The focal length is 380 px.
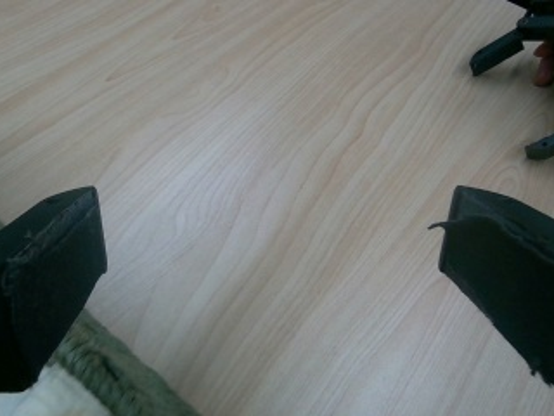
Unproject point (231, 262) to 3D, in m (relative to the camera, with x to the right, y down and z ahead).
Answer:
(-0.030, 0.035, 0.241)

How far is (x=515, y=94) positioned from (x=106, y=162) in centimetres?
35.9

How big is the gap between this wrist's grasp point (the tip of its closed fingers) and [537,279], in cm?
6.3

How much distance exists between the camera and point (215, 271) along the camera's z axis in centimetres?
23.7

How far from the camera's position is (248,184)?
0.271 meters

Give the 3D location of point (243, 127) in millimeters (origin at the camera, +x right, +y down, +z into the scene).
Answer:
(-27, -64, 297)

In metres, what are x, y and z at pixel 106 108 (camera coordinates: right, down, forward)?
(-0.136, -0.079, 0.289)

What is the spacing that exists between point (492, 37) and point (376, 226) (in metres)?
0.270

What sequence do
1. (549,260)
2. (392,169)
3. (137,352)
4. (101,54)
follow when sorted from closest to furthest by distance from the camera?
1. (549,260)
2. (137,352)
3. (392,169)
4. (101,54)

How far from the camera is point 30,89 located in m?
0.288

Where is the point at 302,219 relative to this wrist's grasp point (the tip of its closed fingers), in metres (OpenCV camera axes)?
(0.016, 0.006, 0.151)

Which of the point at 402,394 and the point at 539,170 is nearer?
the point at 402,394

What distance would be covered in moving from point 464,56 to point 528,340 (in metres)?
0.373

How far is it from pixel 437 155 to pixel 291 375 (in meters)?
0.204

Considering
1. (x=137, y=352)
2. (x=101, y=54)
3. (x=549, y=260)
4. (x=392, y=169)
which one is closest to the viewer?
(x=549, y=260)

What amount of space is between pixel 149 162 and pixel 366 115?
180mm

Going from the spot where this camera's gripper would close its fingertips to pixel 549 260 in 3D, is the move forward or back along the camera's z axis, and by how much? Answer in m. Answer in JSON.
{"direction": "back", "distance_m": 0.045}

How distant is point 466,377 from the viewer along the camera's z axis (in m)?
0.227

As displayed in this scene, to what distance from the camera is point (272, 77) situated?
1.077 ft

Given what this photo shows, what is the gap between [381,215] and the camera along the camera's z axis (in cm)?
27.4

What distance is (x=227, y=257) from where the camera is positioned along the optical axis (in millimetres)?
242

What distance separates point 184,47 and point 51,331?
0.317 metres

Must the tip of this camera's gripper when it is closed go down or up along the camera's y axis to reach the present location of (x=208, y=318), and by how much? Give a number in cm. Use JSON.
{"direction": "down", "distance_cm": 6.4}

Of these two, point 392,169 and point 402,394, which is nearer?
point 402,394

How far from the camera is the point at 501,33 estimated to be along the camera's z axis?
40.1 cm

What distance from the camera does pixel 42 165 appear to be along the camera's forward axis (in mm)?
256
